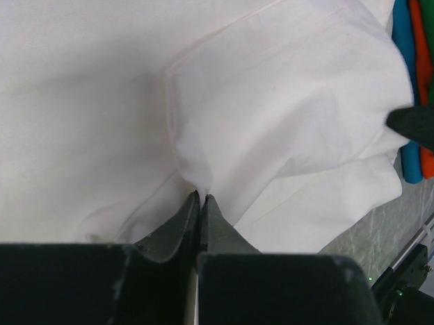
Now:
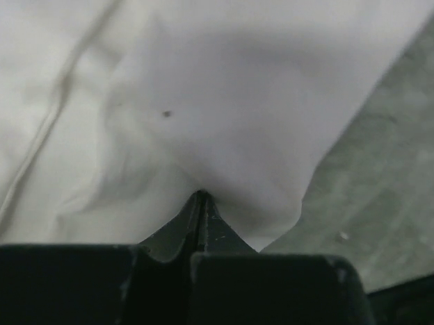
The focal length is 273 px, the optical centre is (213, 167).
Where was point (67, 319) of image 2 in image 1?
on the gripper
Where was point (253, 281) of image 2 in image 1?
on the gripper
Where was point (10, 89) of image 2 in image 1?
out of view
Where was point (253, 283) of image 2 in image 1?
on the gripper
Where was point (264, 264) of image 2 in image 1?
on the gripper
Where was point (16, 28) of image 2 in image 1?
out of view
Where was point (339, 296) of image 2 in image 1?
on the gripper
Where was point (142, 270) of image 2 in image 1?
on the gripper
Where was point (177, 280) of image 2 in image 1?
on the gripper
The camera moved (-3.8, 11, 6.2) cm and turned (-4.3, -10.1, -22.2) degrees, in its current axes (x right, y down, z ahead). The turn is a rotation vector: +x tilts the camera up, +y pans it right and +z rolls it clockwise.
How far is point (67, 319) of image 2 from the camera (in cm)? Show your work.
Same point in image 1: it moves with the camera, so can't triangulate
Estimated depth ≈ 2.9 cm
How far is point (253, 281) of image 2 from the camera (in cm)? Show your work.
Same point in image 1: it moves with the camera, so can't triangulate
Estimated depth ≈ 3.1 cm
